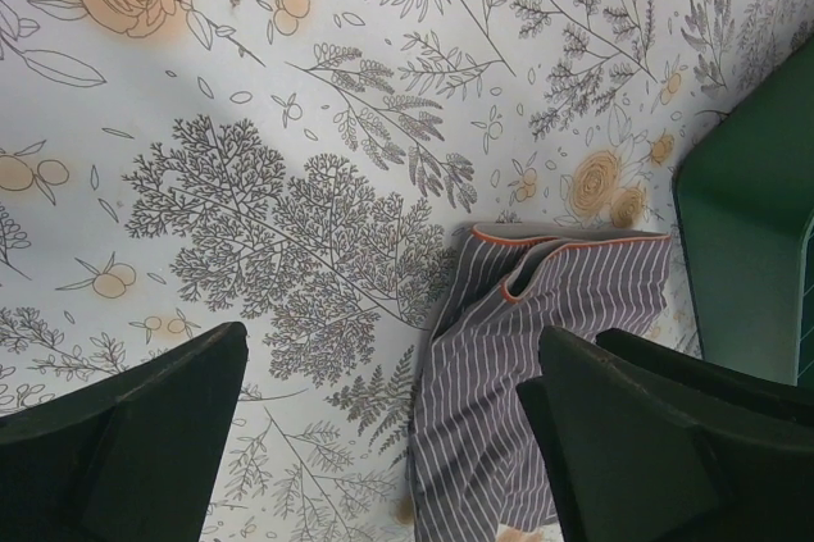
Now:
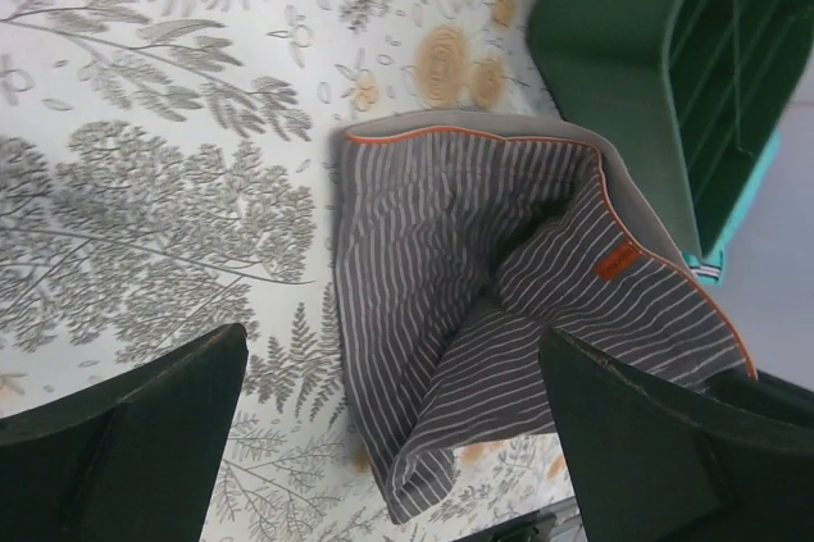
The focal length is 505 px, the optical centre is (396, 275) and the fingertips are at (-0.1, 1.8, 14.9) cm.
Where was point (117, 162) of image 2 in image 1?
[330, 187]
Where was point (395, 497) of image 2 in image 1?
out of view
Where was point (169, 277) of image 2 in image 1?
[327, 287]
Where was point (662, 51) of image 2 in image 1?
[806, 227]
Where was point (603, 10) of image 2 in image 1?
[755, 175]
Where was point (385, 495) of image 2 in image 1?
out of view
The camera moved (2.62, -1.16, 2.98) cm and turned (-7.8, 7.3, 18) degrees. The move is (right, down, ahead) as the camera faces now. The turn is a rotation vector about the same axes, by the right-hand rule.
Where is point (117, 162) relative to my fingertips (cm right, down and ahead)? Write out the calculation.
Same point in image 1: (330, 187)
Lens distortion: small
Without the rotation = (330, 187) rotated by (7.8, -7.3, -18) degrees = (224, 148)
Disparity in x = 224 - 117 = 107 px
Pixels from centre = 224 - 396 = -172 px
Depth = (focal length * move right - pixels from centre * move ahead) / disparity = (505 * 2.62 - (-172) * 2.98) / 107 = (1323.1 - (-512.56)) / 107 = 1835.66 / 107 = 17.2 cm
Right of the camera ≈ -9.7 cm
Down from the camera ≈ -3.9 cm
Offset = (right, down, depth) - fingertips = (-9.7, -3.9, 17.2) - (-0.1, 1.8, 14.9) = (-9.6, -5.7, 2.3) cm
Between the fingers? no
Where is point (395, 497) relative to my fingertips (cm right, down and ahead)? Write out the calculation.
Same point in image 1: out of view, so can't triangulate
Depth ≈ 29.4 cm
Right of the camera ≈ 0.0 cm
Down from the camera ≈ 13.1 cm
Offset = (right, down, depth) - fingertips = (0.0, 13.1, 29.4) - (-0.1, 1.8, 14.9) = (0.1, 11.3, 14.5) cm
Between the fingers? no
